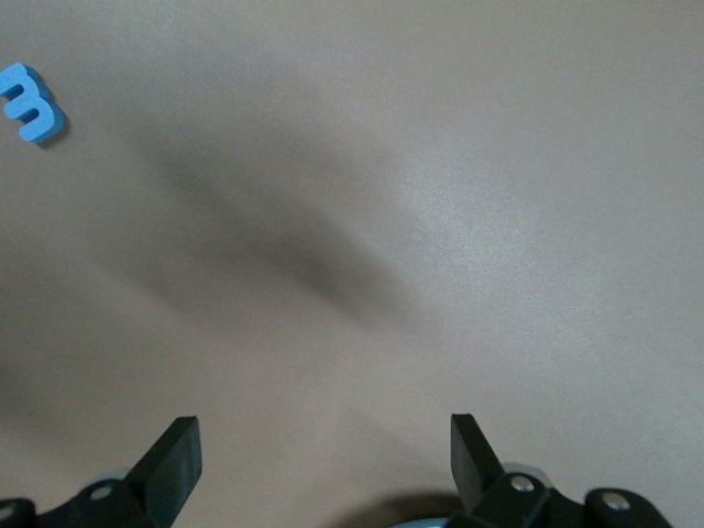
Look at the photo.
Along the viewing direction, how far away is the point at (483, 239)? About 24.5 cm from the camera.
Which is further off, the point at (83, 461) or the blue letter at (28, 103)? Farther: the point at (83, 461)
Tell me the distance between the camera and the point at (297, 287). 25.2 cm.
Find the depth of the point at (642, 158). Looks like 23.6 cm.
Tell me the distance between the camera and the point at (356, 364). Approximately 26.0 cm.
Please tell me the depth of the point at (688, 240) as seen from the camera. It's 24.3 cm away.
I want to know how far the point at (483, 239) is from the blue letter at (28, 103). It comes to 26.1 cm.
